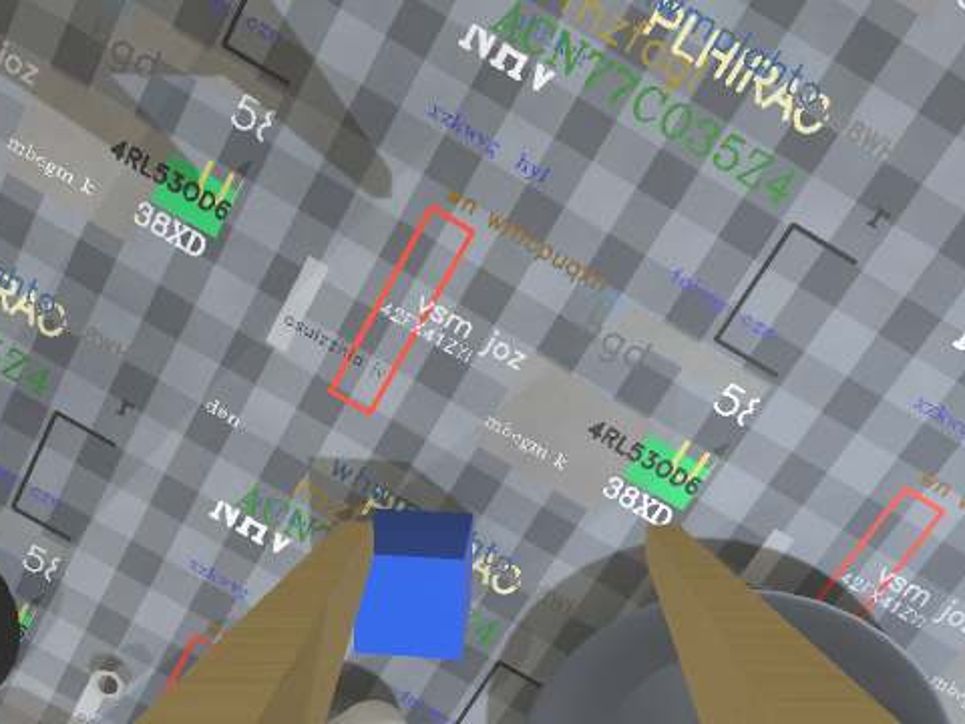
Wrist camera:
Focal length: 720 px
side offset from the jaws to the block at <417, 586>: 1.2 inches left
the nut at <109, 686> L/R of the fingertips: left
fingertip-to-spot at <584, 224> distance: 5.5 inches
